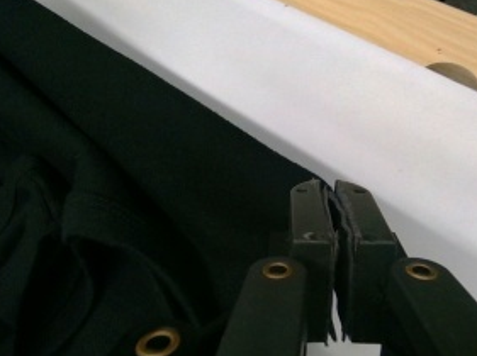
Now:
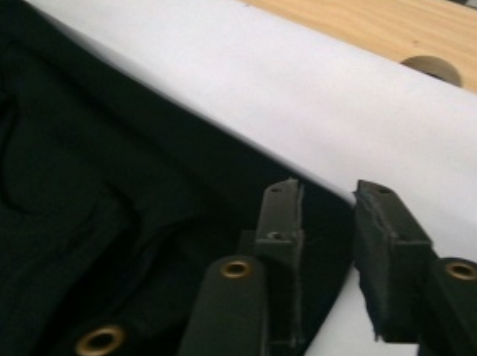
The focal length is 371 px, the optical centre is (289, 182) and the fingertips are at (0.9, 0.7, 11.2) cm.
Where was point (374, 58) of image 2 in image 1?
[401, 61]
